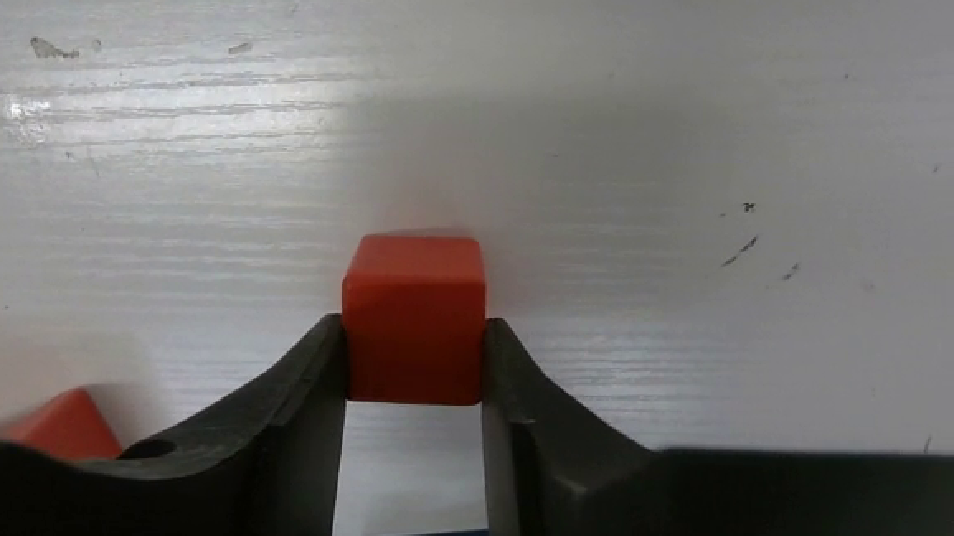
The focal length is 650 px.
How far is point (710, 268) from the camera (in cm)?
16.3
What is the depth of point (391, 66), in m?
0.148
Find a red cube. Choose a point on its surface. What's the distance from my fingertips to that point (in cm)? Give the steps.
Where the fingertips would meet: at (415, 334), depth ≈ 14.9 cm
Red cube: at (413, 315), depth ≈ 13.4 cm
Ahead = object depth − fingertip depth = 13.4 − 14.9 = -1.5 cm
Right of the fingertips ≈ 0.0 cm
Down from the fingertips ≈ -0.6 cm
Total distance = √(ahead² + right² + down²) = √((-1.5)² + 0.0² + (-0.6)²) = 1.6 cm
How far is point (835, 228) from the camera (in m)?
0.160
